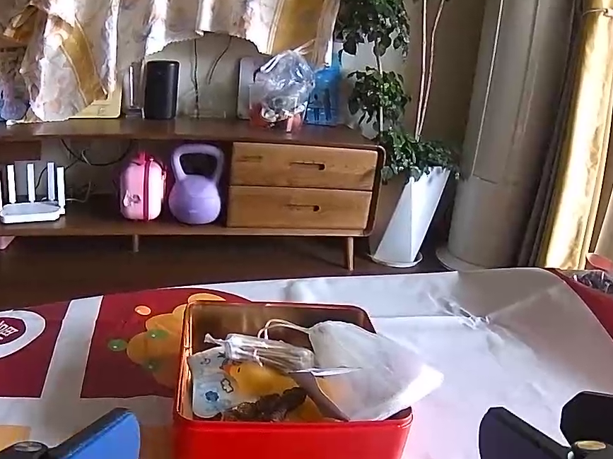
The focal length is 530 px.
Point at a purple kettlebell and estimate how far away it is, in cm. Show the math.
Position in the image: (195, 196)
Edge pixels: (193, 224), (198, 144)
Size in the image = √((198 − 193)² + (224 − 144)²) = 80 px
True size ≈ 27.0 cm
Distance from the camera = focal length × true size / size in the image = 530 × 27.0 / 80 = 178.9 cm
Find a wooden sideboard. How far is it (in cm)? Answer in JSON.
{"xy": [309, 180], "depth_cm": 175.7}
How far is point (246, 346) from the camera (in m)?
0.443
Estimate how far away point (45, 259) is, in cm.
171.9
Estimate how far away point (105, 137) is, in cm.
155.0
